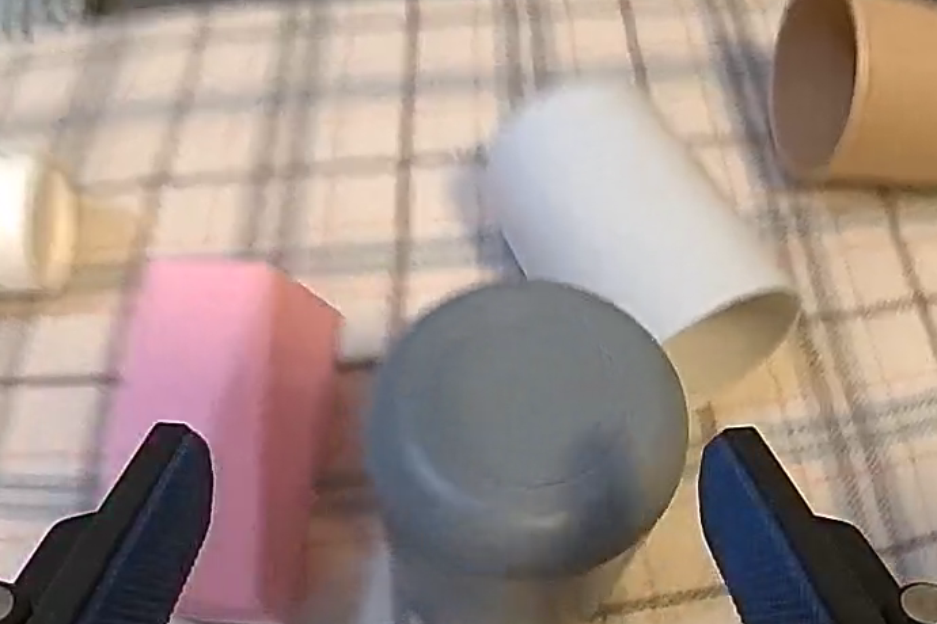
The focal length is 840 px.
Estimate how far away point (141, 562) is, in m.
0.08
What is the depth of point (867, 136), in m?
0.28
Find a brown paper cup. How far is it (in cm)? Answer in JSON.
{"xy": [894, 86], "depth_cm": 27.3}
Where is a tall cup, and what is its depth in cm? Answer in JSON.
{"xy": [600, 202], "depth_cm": 24.2}
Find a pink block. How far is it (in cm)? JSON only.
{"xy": [230, 349], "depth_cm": 22.1}
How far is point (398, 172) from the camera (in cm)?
34.0
